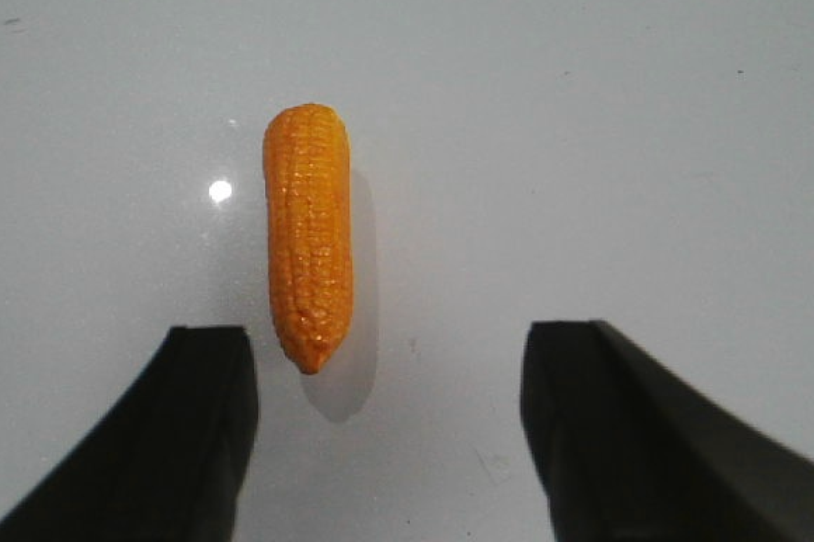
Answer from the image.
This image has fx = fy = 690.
gripper aperture needed for the corn?
A) 2.6 cm
B) 3.8 cm

B) 3.8 cm

What is the length of the corn at its widest or tallest, whichever is longer?
A) 78.2 cm
B) 13.2 cm
C) 43.2 cm
D) 23.9 cm

B) 13.2 cm

